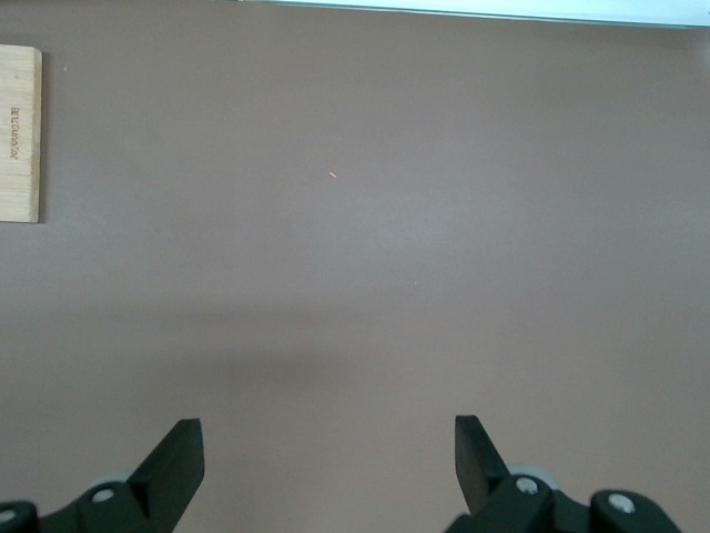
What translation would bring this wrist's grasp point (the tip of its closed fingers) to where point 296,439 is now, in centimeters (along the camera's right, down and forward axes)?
(-7.8, 19.0, 46.2)

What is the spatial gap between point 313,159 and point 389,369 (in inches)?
12.74

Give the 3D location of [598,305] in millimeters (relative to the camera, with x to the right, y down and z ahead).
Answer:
(360, 56, 637)

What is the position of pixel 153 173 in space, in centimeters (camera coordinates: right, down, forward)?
(-29.1, -13.5, 60.9)

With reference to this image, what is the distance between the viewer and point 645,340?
64.1cm

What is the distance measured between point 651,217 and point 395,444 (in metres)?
0.511

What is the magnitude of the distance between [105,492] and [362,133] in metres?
0.575

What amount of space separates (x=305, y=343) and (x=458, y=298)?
233 mm

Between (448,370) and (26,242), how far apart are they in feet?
2.080

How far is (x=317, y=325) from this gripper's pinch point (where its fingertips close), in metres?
0.462

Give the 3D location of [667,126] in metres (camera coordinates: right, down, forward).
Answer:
(0.461, -0.212, 0.633)

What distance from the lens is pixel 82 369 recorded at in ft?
2.009

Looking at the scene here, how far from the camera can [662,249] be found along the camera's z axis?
2.094 ft

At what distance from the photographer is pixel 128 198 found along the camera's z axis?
609mm

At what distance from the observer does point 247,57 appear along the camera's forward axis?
2.001 ft

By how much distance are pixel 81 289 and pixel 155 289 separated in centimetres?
10.6

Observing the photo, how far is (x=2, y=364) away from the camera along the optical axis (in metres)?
0.608

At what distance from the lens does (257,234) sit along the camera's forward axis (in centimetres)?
61.7

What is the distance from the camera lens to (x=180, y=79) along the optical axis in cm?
60.7

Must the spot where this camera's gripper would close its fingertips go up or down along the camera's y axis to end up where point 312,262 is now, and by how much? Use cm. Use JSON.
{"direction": "up", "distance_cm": 6.8}

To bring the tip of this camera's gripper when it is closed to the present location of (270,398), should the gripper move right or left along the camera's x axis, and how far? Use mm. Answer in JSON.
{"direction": "left", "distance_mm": 117}

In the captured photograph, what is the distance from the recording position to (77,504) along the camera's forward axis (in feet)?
0.327
